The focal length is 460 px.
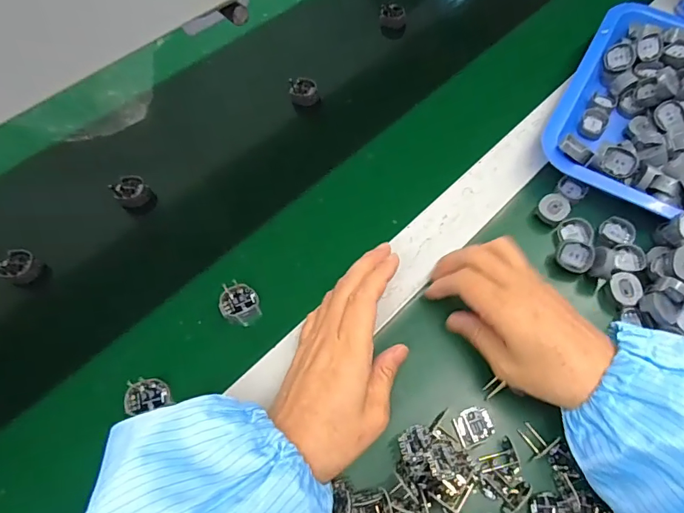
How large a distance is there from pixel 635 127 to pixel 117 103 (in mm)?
602

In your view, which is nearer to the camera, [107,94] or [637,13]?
[637,13]

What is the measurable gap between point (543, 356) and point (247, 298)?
22.9cm

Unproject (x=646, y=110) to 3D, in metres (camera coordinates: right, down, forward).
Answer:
(0.297, -0.142, 0.416)

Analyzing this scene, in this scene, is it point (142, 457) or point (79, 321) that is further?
point (79, 321)

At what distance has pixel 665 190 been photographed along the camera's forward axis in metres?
0.362

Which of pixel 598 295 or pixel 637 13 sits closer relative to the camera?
pixel 598 295

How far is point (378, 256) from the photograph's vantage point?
33.8 centimetres

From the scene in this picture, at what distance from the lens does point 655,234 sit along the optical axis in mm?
367

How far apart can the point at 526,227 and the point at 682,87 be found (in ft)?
0.661

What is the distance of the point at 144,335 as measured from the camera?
379 millimetres

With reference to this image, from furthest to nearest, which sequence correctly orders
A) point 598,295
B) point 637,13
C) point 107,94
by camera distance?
1. point 107,94
2. point 637,13
3. point 598,295

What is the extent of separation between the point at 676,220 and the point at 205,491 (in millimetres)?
376

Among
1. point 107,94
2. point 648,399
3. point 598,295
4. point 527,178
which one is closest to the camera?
point 648,399

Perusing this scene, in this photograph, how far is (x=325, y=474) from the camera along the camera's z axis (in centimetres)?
27.3

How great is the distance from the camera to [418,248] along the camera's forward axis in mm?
385

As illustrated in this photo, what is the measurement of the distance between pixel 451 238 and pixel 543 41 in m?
0.286

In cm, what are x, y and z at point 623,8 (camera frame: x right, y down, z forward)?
(30.3, -26.7, 46.1)

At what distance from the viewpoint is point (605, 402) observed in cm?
25.0

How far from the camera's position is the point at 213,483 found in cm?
23.9

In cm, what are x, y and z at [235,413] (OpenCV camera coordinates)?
(-6.0, 9.1, 27.7)

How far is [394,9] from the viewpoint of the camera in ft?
1.737

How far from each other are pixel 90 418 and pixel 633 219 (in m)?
0.474
